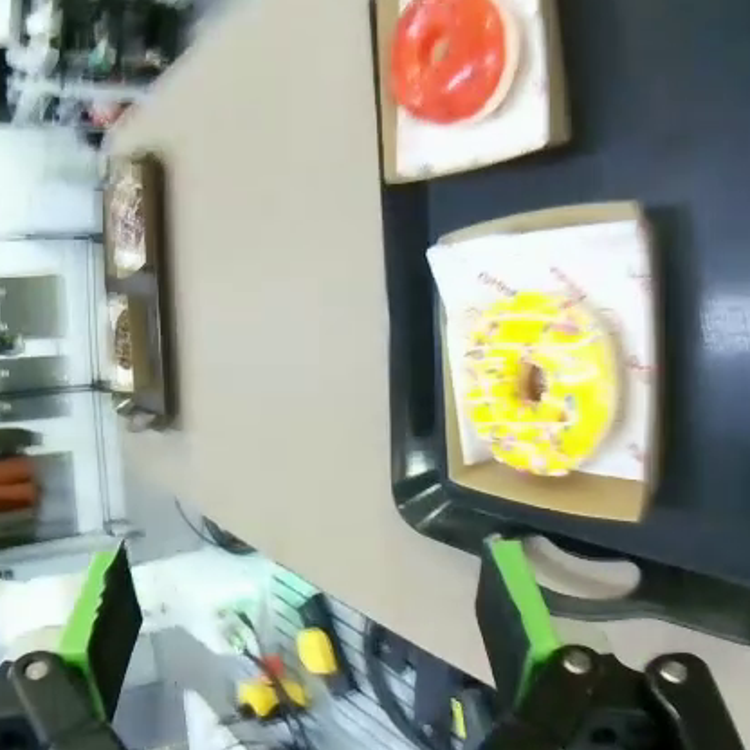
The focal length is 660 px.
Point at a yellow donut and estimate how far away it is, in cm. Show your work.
Location: (539, 354)
Edges: (541, 294), (541, 475)
Size in pixels = 475 - 294 = 181 px
Physical size ~ 9.2 cm
Depth = focal length * physical size / size in pixels = 660 * 9.2 / 181 = 33.5 cm
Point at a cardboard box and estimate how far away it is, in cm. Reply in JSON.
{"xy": [585, 494], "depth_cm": 32.0}
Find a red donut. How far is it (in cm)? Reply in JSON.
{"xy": [453, 56], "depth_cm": 33.2}
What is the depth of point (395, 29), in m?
0.378
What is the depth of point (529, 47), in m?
0.303
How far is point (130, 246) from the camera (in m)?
0.873
